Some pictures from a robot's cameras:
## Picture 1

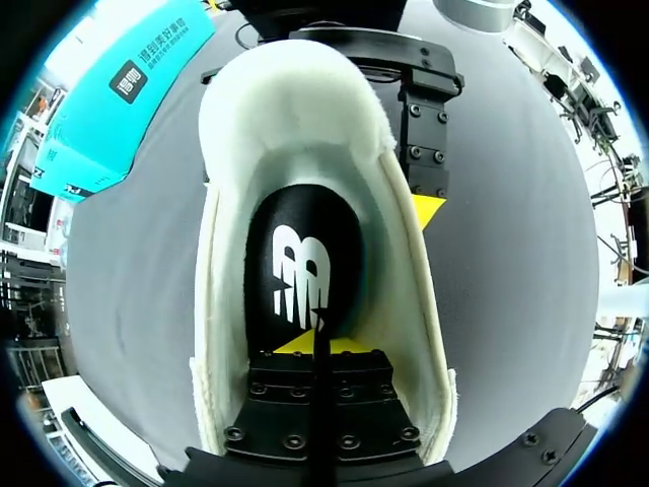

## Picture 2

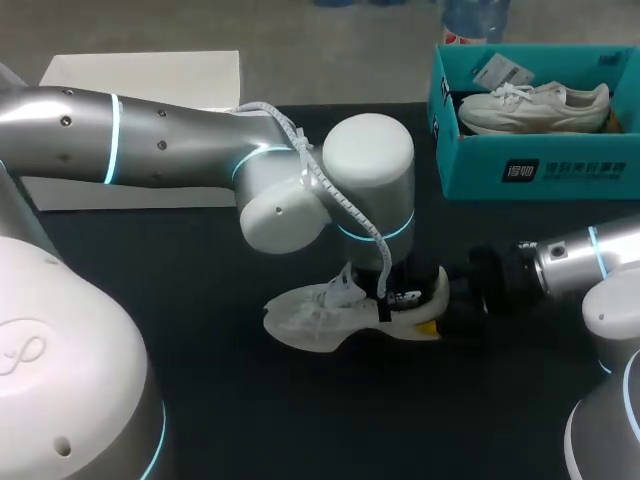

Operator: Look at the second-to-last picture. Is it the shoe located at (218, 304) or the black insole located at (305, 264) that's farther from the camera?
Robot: I'd go with the black insole.
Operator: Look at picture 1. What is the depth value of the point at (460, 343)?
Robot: Its depth is about 123 mm.
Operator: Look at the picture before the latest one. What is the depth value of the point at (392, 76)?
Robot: Depth: 76 mm.
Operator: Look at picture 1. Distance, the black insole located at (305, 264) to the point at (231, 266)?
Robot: Estimated: 38 mm.
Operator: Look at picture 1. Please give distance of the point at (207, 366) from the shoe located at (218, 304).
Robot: Just about 22 mm.
